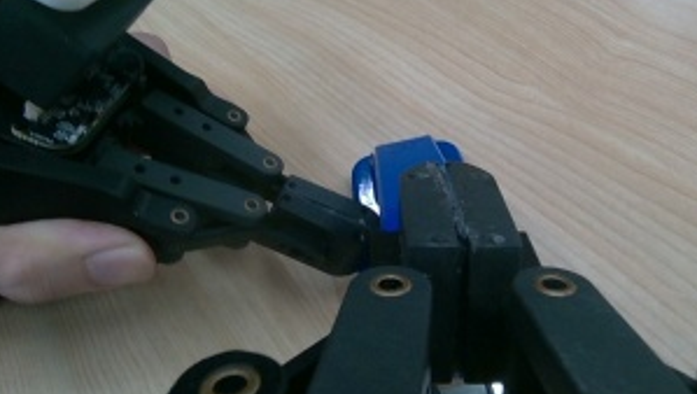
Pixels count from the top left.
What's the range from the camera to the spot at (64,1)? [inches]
4.1 inches.
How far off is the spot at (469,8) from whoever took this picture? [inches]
11.5 inches.
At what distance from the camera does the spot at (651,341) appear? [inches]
6.4 inches.
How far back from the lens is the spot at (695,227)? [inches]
7.2 inches.
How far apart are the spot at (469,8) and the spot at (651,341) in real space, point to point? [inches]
8.2 inches.
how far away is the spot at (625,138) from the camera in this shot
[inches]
8.4 inches.
